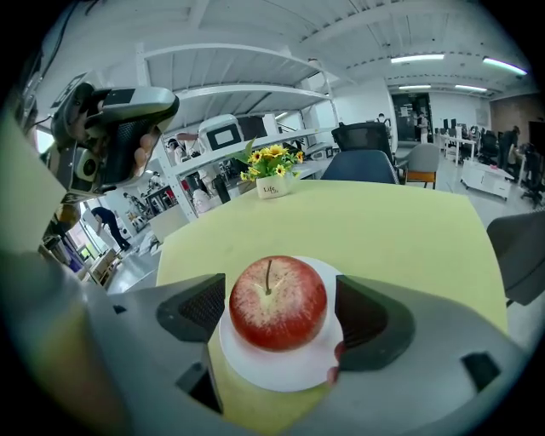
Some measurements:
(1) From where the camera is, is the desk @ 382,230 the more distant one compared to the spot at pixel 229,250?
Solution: no
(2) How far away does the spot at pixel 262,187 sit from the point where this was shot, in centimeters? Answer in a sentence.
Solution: In camera coordinates, the spot at pixel 262,187 has a depth of 44.4 cm.
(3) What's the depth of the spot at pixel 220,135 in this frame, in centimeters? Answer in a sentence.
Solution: The spot at pixel 220,135 lies at roughly 80.4 cm from the camera.
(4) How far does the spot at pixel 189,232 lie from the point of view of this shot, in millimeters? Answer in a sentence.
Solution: The spot at pixel 189,232 lies at roughly 414 mm from the camera.
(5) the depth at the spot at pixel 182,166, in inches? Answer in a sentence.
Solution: The z-distance from the camera to the spot at pixel 182,166 is 24.9 in.
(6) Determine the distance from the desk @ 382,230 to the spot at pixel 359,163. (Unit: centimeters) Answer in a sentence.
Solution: The vector from the desk @ 382,230 to the spot at pixel 359,163 has a length of 54.7 cm.
